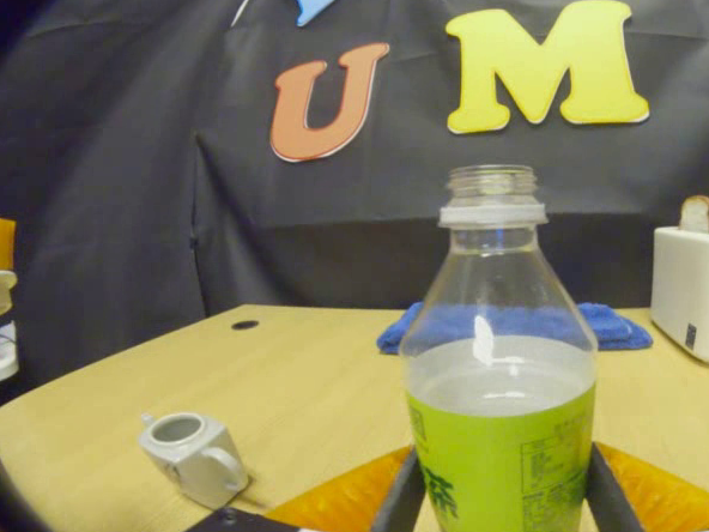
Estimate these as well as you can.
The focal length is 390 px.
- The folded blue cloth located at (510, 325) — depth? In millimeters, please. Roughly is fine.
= 99
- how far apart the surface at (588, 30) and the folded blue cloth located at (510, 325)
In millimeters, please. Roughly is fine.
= 720
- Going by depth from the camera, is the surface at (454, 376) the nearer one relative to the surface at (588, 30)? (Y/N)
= Y
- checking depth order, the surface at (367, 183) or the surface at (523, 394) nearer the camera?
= surface at (523, 394)
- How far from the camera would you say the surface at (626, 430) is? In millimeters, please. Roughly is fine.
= 217
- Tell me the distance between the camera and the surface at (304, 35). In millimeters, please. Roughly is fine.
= 961
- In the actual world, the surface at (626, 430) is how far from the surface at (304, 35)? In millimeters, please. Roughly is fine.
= 1249
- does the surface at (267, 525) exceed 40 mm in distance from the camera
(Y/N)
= Y
